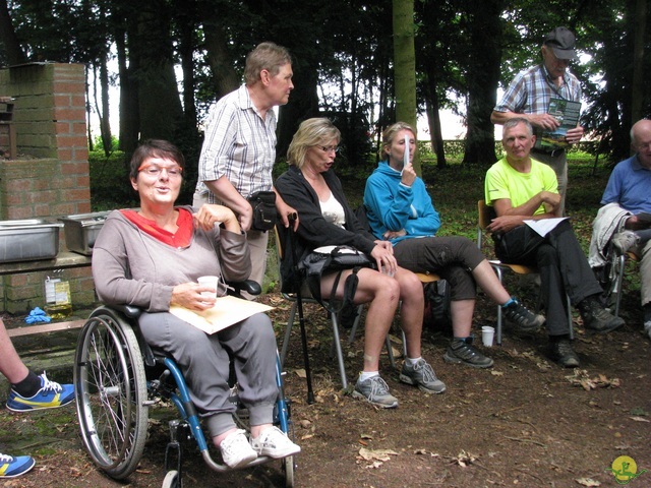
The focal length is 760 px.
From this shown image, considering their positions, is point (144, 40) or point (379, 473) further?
point (144, 40)

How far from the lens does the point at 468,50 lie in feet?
47.2

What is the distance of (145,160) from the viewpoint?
332cm

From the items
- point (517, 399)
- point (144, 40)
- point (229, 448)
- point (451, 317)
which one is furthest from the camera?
point (144, 40)

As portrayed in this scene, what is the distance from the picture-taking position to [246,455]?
2855mm

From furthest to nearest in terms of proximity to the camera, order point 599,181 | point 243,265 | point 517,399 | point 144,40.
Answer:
point 599,181 → point 144,40 → point 517,399 → point 243,265

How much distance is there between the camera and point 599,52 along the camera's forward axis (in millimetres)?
13586

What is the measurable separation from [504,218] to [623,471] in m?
2.14

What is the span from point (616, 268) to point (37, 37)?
24.9 ft

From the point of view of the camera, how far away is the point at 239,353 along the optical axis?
315cm

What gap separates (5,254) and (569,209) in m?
8.24

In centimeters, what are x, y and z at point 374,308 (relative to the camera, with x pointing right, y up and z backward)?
(27, -35, -414)

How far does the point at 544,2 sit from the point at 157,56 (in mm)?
11134

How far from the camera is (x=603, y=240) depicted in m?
5.55

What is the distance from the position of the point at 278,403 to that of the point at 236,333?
1.09ft

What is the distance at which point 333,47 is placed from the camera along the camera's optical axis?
34.2 feet

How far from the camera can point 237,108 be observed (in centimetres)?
406

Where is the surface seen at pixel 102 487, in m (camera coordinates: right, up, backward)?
(-0.92, -1.00, -3.15)

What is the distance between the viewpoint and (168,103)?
13102 mm

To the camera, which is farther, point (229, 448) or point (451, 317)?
point (451, 317)

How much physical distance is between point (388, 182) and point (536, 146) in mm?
1683

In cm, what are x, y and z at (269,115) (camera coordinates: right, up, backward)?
(-31, 71, -424)

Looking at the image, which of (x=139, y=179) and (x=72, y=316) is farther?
(x=72, y=316)
